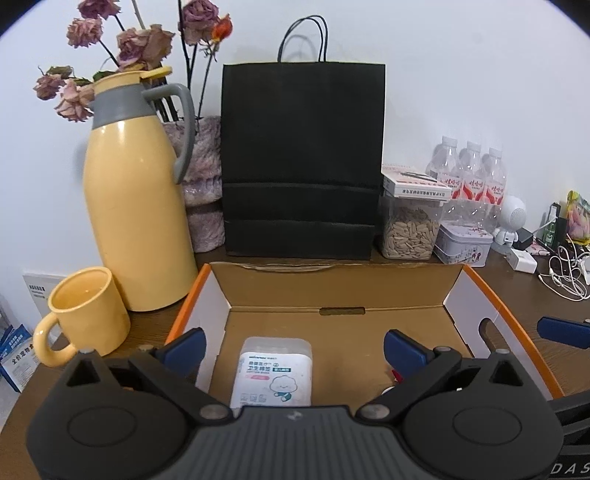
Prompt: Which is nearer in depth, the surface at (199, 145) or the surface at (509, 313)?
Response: the surface at (509, 313)

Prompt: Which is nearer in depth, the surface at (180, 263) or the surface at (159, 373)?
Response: the surface at (159, 373)

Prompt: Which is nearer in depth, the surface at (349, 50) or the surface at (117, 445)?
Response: the surface at (117, 445)

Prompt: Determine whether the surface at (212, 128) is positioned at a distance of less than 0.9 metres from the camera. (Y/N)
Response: Y

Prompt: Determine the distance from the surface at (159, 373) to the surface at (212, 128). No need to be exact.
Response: 0.44 metres

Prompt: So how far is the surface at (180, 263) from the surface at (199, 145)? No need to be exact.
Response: 0.21 metres

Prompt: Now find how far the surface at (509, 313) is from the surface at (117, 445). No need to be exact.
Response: 0.32 metres

